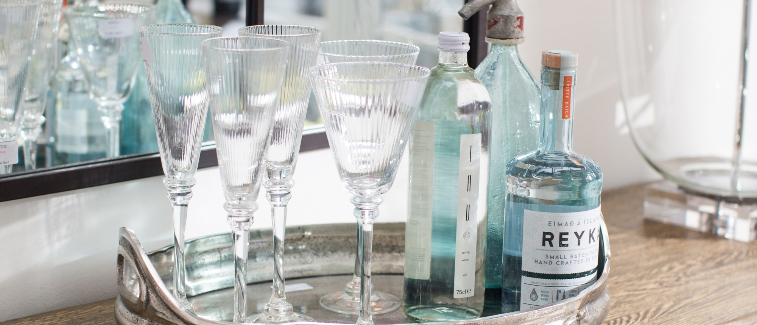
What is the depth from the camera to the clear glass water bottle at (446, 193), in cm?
166.0
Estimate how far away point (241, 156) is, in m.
1.549
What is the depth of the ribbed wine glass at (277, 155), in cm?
163.7
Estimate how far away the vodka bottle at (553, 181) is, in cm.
163.4
